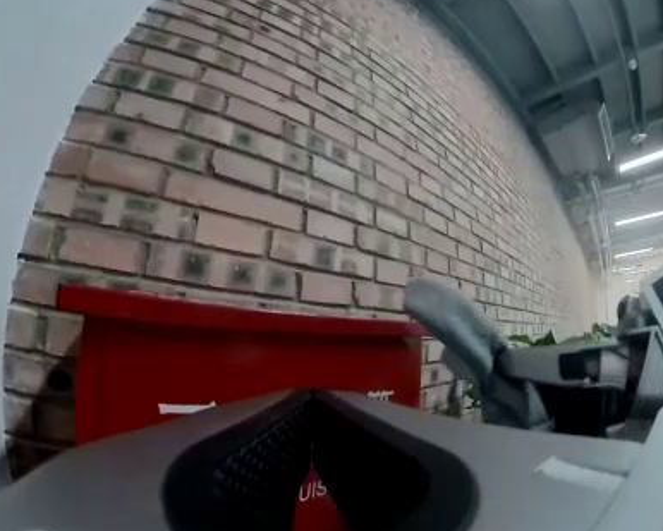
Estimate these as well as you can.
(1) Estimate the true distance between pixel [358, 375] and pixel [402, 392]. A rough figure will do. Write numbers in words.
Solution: seven centimetres
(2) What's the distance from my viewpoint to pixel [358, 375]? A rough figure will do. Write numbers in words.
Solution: twenty-four centimetres
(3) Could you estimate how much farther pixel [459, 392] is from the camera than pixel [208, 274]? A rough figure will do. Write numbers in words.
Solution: thirty-three centimetres
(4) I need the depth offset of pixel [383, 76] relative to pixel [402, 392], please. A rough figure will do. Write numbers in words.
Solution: forty-seven centimetres
